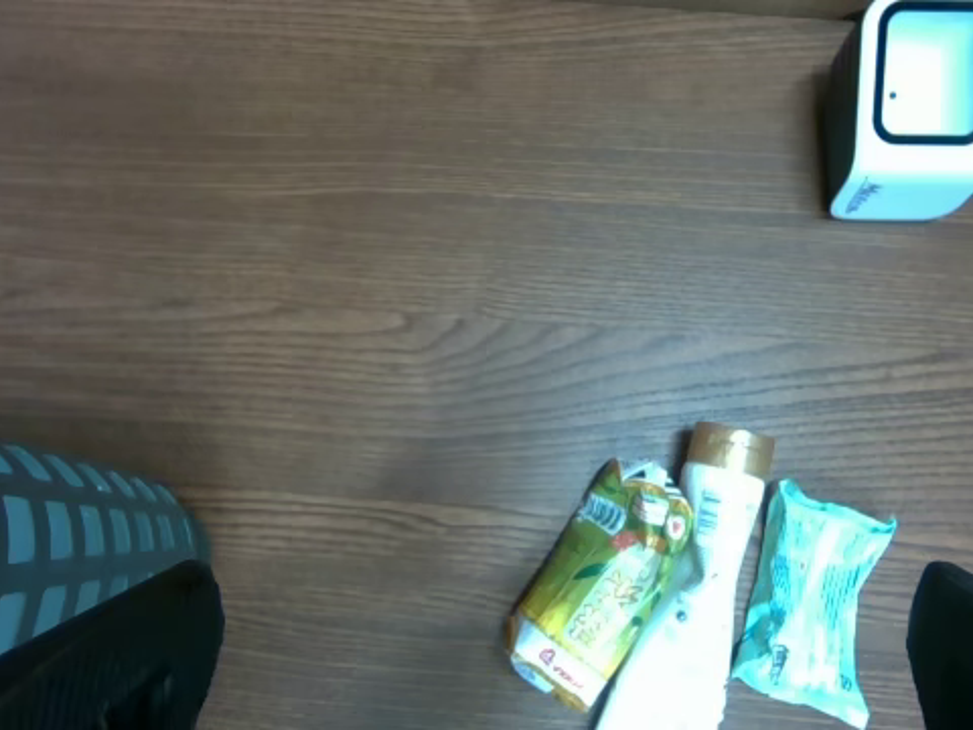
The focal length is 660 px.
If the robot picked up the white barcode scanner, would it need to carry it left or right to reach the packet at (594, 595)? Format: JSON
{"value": "left"}
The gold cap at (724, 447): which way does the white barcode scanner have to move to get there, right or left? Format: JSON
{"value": "left"}
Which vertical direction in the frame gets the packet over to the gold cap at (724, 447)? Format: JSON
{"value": "up"}
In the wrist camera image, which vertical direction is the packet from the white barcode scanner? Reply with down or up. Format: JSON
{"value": "down"}
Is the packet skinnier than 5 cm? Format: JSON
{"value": false}
